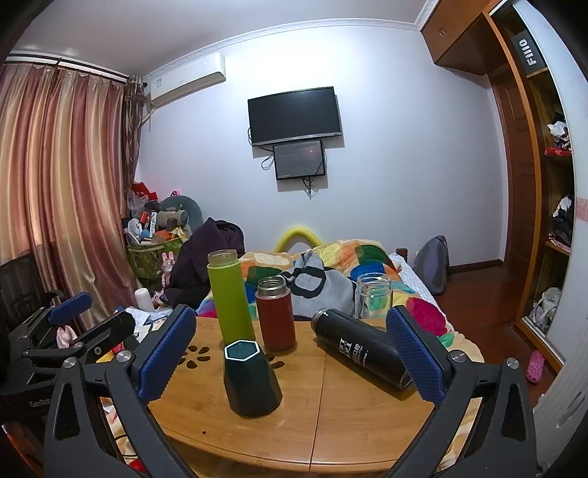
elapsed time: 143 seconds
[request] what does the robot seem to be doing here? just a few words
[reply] reaching toward bottles on a table
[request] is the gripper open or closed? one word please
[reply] open
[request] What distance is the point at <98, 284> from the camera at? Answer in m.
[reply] About 1.34 m.
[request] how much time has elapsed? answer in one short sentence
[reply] 143 seconds have elapsed.
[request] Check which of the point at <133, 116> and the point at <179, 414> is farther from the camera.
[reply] The point at <133, 116>.
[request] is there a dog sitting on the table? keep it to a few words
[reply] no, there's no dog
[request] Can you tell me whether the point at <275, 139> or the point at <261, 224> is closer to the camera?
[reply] The point at <275, 139>.
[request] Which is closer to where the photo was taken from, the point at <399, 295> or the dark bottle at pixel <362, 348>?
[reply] The dark bottle at pixel <362, 348>.
